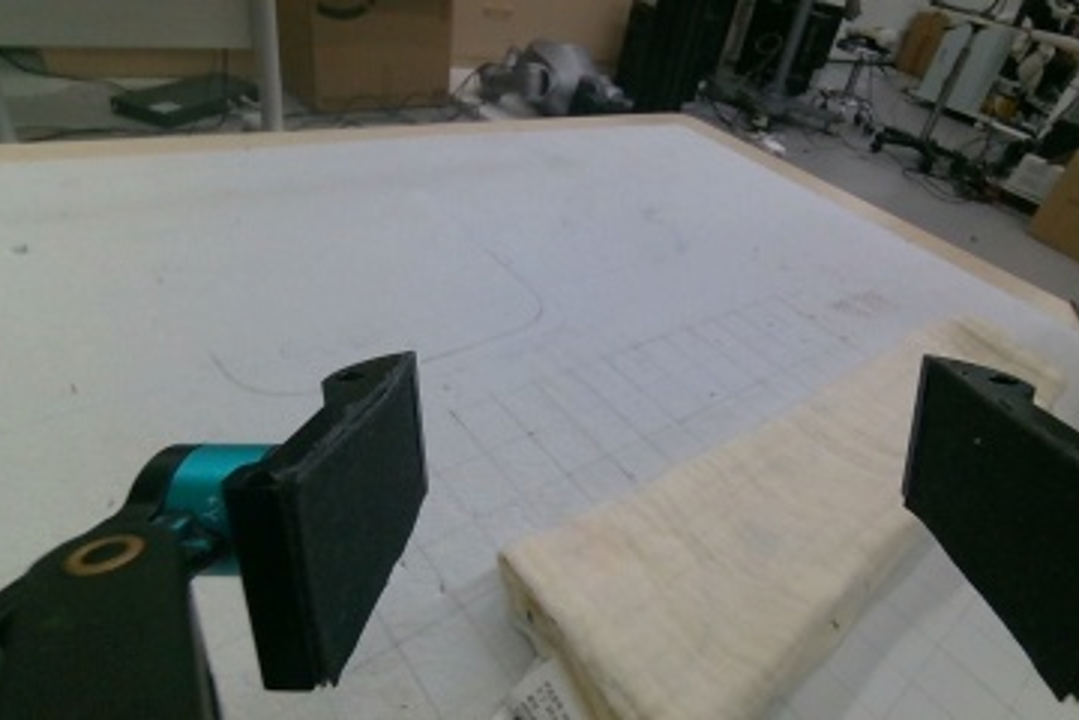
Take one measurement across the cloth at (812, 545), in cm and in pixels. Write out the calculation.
Physical size: about 7.2 cm
Edge pixels: (752, 431), (852, 622)
Size in the image = sqrt((852 - 752)^2 + (622 - 431)^2) = 216 px
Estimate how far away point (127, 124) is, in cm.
176.8
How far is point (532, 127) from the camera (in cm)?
53.9
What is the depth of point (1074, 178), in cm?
259.3
